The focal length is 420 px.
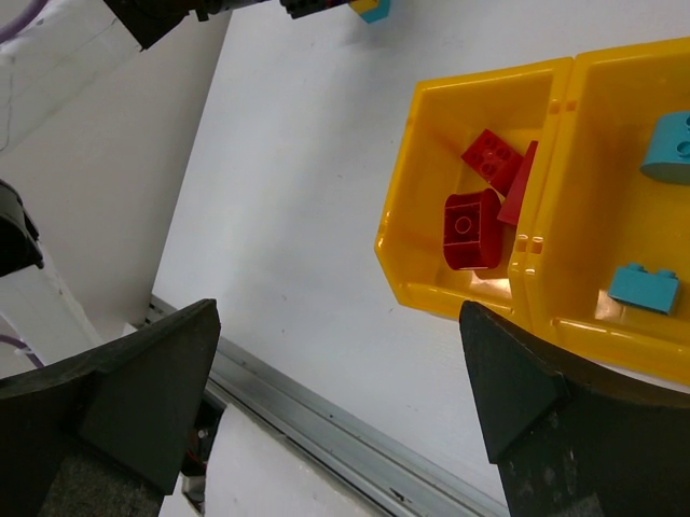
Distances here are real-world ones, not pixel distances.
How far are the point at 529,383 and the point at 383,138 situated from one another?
40.1 centimetres

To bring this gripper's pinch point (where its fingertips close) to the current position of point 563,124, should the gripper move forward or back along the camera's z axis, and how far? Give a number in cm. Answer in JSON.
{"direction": "forward", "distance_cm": 10.0}

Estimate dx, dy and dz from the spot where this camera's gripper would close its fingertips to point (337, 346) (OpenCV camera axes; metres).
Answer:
(-0.011, 0.076, 0.292)

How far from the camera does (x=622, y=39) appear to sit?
0.312 metres

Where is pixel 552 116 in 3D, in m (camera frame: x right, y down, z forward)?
(0.121, -0.084, 0.256)

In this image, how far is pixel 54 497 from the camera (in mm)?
72

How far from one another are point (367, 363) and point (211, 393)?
27.3 centimetres

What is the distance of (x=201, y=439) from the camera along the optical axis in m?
0.562

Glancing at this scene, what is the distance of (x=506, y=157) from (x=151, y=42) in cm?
30.3

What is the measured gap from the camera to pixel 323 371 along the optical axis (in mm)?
448

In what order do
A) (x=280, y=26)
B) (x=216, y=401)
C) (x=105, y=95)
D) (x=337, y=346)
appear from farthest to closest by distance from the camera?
(x=105, y=95)
(x=280, y=26)
(x=216, y=401)
(x=337, y=346)

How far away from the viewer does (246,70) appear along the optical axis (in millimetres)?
715

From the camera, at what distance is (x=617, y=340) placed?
237 millimetres

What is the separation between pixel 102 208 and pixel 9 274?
0.443 metres

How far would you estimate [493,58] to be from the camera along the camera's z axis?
15.17 inches

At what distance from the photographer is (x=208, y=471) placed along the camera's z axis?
0.538 m

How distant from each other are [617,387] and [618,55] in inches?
9.27

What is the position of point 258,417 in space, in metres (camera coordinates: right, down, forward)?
(-0.118, 0.199, 0.517)

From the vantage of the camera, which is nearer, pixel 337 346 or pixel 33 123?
pixel 33 123

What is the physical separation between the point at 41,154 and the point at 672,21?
0.838 m

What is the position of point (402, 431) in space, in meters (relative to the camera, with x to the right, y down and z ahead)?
(0.042, 0.154, 0.370)

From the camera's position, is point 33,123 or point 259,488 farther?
point 259,488

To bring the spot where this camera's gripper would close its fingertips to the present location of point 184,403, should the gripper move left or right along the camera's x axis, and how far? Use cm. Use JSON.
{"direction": "left", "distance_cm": 4.2}

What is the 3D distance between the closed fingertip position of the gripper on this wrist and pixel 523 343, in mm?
67

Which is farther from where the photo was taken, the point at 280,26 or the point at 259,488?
the point at 280,26

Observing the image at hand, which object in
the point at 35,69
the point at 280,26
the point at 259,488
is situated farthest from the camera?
the point at 280,26

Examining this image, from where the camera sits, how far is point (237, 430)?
51.4cm
